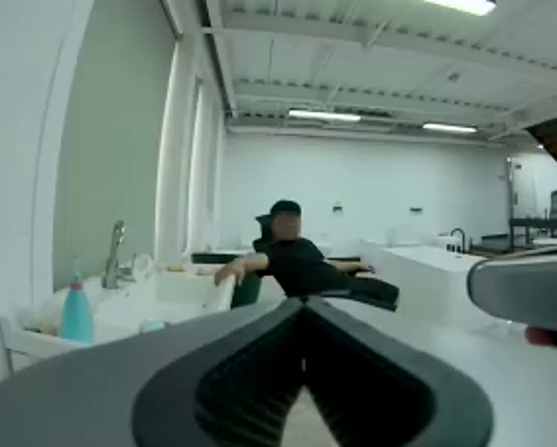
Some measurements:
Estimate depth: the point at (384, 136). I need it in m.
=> Approx. 4.51 m
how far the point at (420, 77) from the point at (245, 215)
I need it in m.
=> Approx. 3.39 m
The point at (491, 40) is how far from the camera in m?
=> Approx. 2.32 m
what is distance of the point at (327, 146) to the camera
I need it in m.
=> Approx. 4.66 m
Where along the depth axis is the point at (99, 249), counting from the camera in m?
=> Approx. 1.41 m
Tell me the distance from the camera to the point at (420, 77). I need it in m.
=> Approx. 3.47 m
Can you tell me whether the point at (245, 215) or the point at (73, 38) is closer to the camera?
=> The point at (73, 38)
